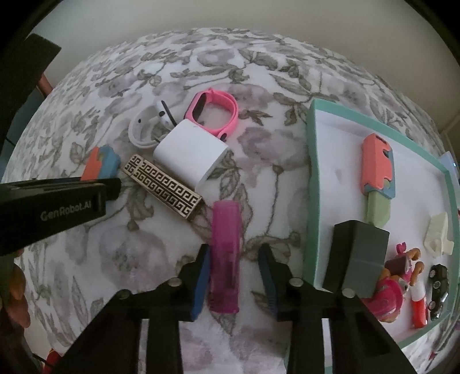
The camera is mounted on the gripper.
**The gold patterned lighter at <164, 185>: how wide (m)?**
0.019 metres

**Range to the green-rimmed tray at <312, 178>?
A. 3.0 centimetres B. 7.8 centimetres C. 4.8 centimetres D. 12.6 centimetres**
D

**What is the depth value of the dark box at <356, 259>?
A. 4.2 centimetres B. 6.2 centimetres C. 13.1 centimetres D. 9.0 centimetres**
D

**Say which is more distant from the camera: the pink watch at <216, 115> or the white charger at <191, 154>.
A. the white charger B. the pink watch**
B

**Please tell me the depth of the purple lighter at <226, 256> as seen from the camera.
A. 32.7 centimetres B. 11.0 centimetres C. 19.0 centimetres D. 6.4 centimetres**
B

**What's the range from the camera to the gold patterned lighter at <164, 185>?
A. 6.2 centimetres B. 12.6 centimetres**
B

